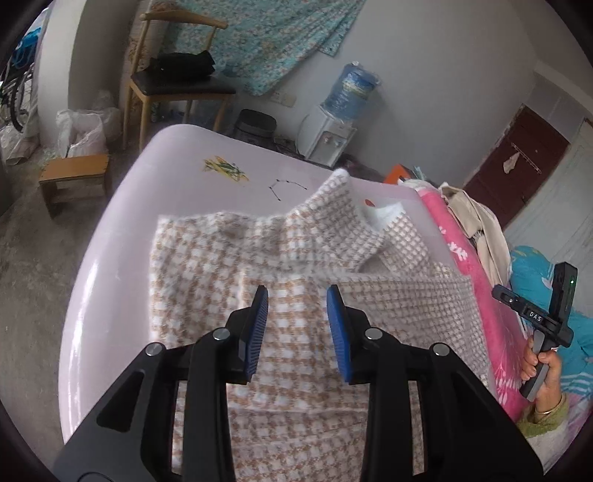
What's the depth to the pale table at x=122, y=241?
I'd say 16.7 cm.
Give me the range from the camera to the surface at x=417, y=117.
About 162.9 cm from the camera.
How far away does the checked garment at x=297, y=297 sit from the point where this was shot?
Its depth is about 18.8 cm.
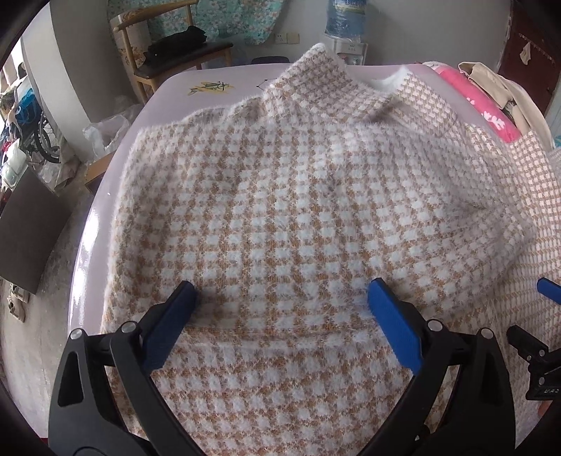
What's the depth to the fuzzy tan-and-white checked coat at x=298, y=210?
I'd say 12.9 cm.
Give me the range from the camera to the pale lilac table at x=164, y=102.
About 24.4 cm from the camera.
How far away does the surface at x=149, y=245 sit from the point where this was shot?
Its depth is about 11.6 cm.
